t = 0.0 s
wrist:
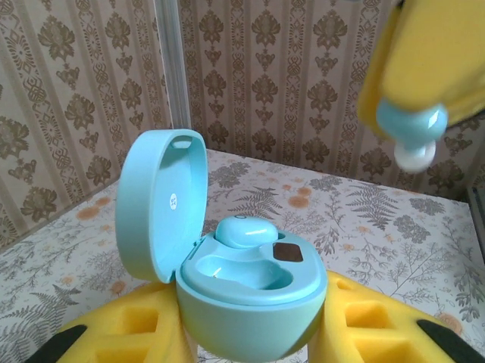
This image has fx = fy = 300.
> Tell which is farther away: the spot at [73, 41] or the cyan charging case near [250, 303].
the spot at [73, 41]
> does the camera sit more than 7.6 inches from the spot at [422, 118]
no
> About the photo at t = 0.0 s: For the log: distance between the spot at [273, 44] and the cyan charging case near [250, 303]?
about 26.9 inches
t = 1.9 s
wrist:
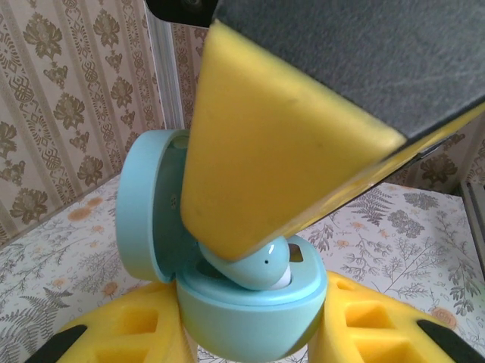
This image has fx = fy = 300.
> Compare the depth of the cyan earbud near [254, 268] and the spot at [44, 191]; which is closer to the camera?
the cyan earbud near [254, 268]
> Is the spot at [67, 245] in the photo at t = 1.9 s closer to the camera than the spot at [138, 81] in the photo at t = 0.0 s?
yes
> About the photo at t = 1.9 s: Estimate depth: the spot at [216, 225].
about 2.2 inches
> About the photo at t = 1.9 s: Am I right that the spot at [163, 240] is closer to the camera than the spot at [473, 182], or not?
yes
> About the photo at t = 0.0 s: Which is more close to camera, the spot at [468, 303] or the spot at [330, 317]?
the spot at [330, 317]
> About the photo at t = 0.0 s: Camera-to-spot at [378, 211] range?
about 22.0 inches
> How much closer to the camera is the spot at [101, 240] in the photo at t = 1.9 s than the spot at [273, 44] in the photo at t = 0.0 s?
6.4 inches
